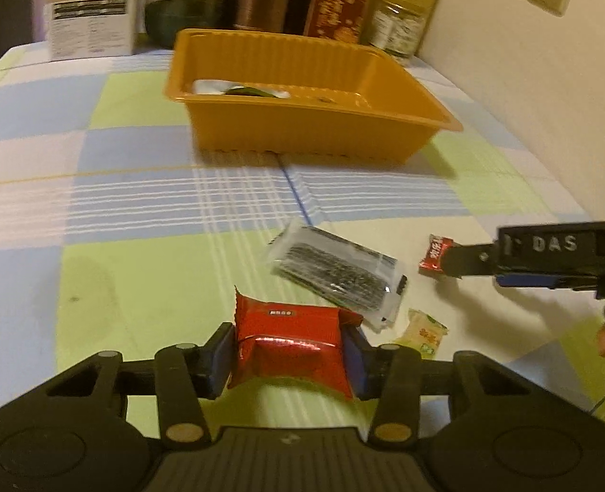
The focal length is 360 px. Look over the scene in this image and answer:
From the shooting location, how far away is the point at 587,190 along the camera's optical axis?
42.2cm

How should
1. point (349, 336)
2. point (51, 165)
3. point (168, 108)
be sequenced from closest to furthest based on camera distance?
point (349, 336), point (51, 165), point (168, 108)

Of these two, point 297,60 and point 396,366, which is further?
point 297,60

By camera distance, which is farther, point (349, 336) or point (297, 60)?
point (297, 60)

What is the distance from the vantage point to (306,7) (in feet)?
1.649

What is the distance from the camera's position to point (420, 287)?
0.803 ft

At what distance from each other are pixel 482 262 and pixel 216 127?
0.220 meters

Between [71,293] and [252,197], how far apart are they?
0.495 feet

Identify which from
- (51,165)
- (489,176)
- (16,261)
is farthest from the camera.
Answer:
(489,176)

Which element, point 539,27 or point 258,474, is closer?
point 258,474

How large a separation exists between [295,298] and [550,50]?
1.948ft

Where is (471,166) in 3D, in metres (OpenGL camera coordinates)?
(0.211, 0.098, -0.399)

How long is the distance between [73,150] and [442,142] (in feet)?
1.383

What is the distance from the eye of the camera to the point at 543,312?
0.258m

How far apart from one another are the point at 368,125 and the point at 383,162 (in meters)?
0.063

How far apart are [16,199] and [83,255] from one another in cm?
9.2

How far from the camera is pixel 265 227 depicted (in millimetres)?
253

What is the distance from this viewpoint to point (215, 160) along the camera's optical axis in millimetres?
290

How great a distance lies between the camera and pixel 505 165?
1.430ft

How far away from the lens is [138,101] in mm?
332

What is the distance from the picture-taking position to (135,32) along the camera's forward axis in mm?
396

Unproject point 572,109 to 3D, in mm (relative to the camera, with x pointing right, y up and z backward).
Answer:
(438, 217, -418)

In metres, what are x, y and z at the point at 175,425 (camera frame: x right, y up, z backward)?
(-0.025, -0.036, -0.061)
